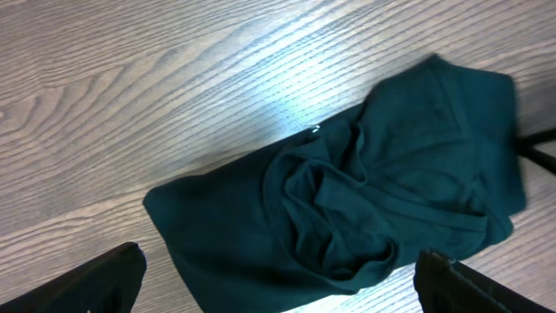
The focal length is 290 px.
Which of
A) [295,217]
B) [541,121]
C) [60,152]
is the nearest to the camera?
[295,217]

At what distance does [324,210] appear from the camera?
0.850ft

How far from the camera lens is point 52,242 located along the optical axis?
0.303 m

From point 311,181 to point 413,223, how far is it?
0.350 feet

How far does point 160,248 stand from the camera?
309mm

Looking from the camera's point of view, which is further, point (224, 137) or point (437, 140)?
point (224, 137)

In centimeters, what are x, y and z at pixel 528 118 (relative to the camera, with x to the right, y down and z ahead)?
(28.1, -4.3, 31.8)

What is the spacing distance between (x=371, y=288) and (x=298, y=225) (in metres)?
0.141

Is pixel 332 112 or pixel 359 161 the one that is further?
pixel 332 112

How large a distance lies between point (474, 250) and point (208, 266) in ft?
0.841

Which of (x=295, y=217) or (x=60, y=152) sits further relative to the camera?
(x=60, y=152)

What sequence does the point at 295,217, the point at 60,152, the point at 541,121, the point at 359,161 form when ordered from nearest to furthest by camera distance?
the point at 295,217, the point at 359,161, the point at 60,152, the point at 541,121

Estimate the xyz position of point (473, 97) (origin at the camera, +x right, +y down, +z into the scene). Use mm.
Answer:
(210, -64, 305)

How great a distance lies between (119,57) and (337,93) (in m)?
0.229

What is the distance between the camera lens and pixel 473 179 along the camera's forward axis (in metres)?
0.267

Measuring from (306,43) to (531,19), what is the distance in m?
0.250

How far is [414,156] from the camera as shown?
0.270 meters

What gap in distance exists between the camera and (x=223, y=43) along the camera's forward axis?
297 mm

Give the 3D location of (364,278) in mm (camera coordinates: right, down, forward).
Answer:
(78, 110, 258)

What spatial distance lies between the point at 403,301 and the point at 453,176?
6.33 inches

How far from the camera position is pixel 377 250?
10.43 inches

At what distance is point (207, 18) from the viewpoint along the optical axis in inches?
11.62

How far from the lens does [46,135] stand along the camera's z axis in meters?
0.295
